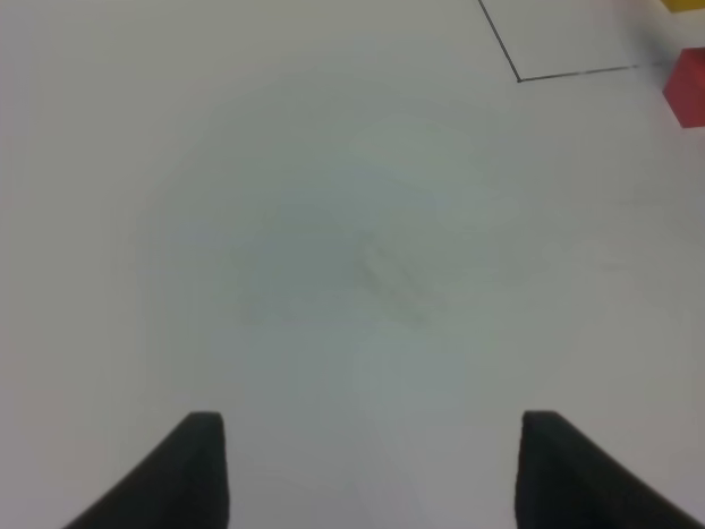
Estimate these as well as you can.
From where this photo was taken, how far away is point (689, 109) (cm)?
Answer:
49.7cm
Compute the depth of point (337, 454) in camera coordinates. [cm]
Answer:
34.4cm
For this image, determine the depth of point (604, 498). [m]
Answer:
0.090m
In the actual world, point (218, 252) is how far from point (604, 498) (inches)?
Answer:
13.8in
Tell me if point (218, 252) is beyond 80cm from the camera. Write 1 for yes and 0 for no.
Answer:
0
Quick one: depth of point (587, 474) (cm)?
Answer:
9.6cm
